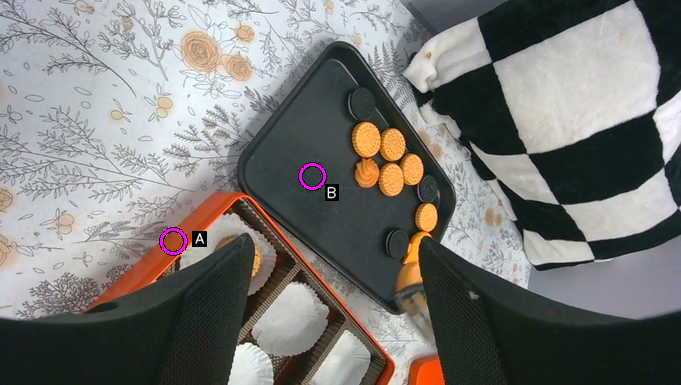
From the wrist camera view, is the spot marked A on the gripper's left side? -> Yes
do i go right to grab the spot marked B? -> No
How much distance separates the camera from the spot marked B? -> Looks like 434 millimeters.
